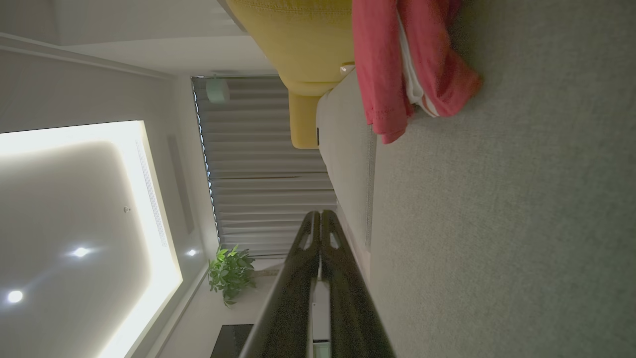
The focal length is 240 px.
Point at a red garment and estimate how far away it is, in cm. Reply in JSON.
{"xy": [397, 60], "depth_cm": 16.8}
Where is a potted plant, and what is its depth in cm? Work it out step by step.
Position in the image: (231, 273)
Opposite edges: (229, 249), (233, 303)
Size in the image = sqrt((233 - 229)^2 + (303 - 249)^2) = 54 px
Physical size ≈ 76.2 cm
Distance from the camera = focal length * physical size / size in the image = 240 * 76.2 / 54 = 338.7 cm
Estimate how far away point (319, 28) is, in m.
0.51
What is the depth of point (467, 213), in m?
0.17
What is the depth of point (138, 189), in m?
2.92
